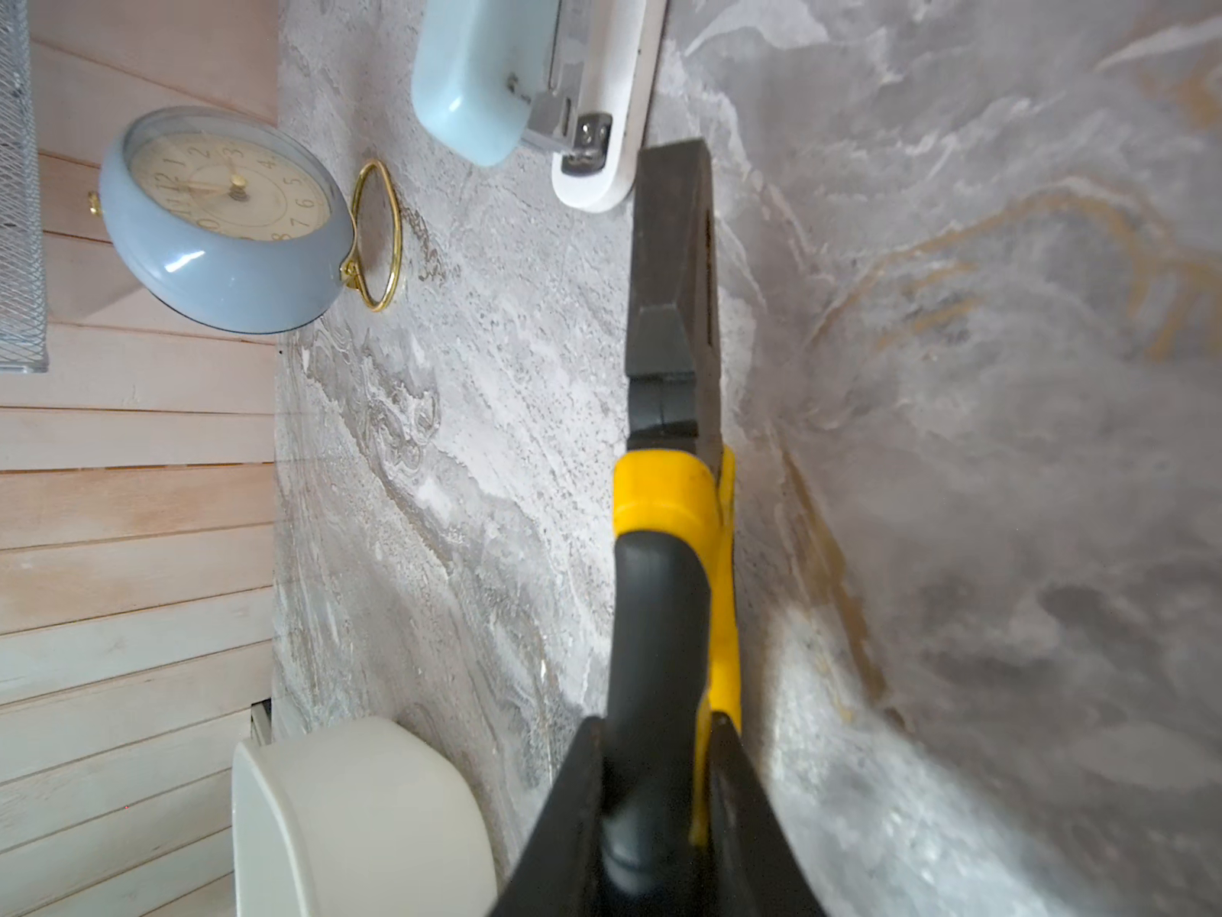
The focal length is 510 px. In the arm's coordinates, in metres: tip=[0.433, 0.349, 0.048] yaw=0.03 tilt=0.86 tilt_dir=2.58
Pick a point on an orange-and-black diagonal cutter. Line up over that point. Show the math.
Orange-and-black diagonal cutter: pixel (659, 835)
Going straight down, the gripper lands at: (754, 690)
Error right in the image ~ 0.020 m (as if seen from straight overhead; perspective puts the point's pixel left of the landing spot)
Error up in the image ~ 0.004 m
Image right, in the arm's axes = (cos(yaw), sin(yaw)) = (cos(0.03), sin(0.03)) = (1.000, 0.030)
Image up, in the arm's axes = (-sin(yaw), cos(yaw)) = (-0.030, 1.000)
Move = error right * image right + error up * image up = 0.020 * (1.000, 0.030) + 0.004 * (-0.030, 1.000) = (0.020, 0.005) m
New position = tip + move = (0.433, 0.349) + (0.020, 0.005) = (0.453, 0.354) m
Length of the move = sqrt(0.020**2 + 0.005**2) = 0.021 m
Already lined up (within 0.02 m)? 0.021 >= 0.02, so no
